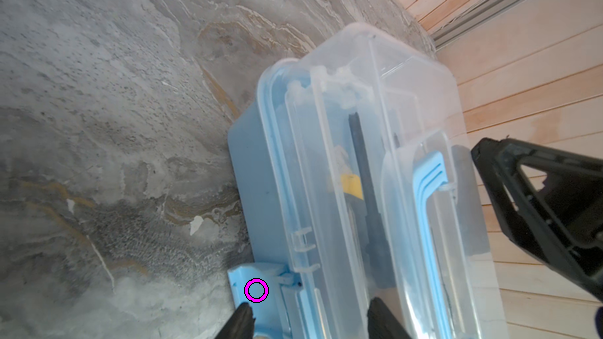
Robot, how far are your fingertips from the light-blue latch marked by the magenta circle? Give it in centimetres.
About 6.5 centimeters
